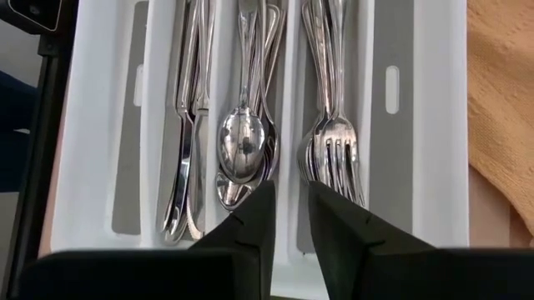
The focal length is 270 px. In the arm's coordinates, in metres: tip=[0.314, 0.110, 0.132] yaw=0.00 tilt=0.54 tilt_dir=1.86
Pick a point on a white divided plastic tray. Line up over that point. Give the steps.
White divided plastic tray: at (434, 125)
Going straight down, the gripper lands at: (302, 193)
Offset right in the picture ~ 0.103 m
Offset up in the picture ~ 0.052 m
Picture right, in the arm's axes = (cos(yaw), sin(yaw)) = (cos(0.00), sin(0.00)) = (1.000, 0.000)
Picture up, in the arm's axes = (-sin(yaw), cos(yaw)) = (0.000, 1.000)
Move = offset right * picture right + offset up * picture up = 0.103 * (1.000, 0.000) + 0.052 * (0.000, 1.000) = (0.103, 0.052) m
New position = tip + move = (0.314, 0.110) + (0.103, 0.052) = (0.417, 0.162) m
Length of the move = sqrt(0.103**2 + 0.052**2) = 0.115 m
Lined up before the move (within 0.02 m)? 0.115 >= 0.02, so no
